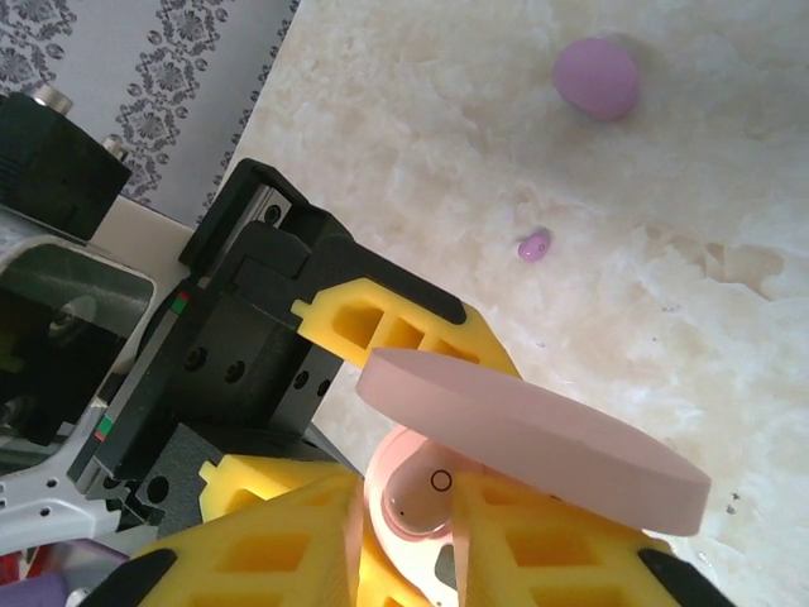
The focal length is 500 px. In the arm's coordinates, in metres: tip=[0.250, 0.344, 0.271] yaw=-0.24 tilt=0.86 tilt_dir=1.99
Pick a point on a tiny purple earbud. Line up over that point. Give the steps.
Tiny purple earbud: pixel (535, 245)
Where the gripper would land: (409, 496)
Error right in the image ~ -0.062 m, after correcting for the viewing angle (in raw pixels, the point is right of the landing spot)
Error up in the image ~ 0.126 m
Image right, in the arm's axes = (cos(yaw), sin(yaw)) = (cos(-0.24), sin(-0.24)) = (0.971, -0.238)
Image up, in the arm's axes = (-sin(yaw), cos(yaw)) = (0.238, 0.971)
Move = error right * image right + error up * image up = -0.062 * (0.971, -0.238) + 0.126 * (0.238, 0.971) = (-0.030, 0.137) m
Target = tip + move = (0.250, 0.344) + (-0.030, 0.137) = (0.220, 0.481) m
Length of the move = sqrt((-0.030)**2 + 0.137**2) = 0.140 m
Lined up before moving (within 0.02 m)? 0.140 >= 0.02, so no
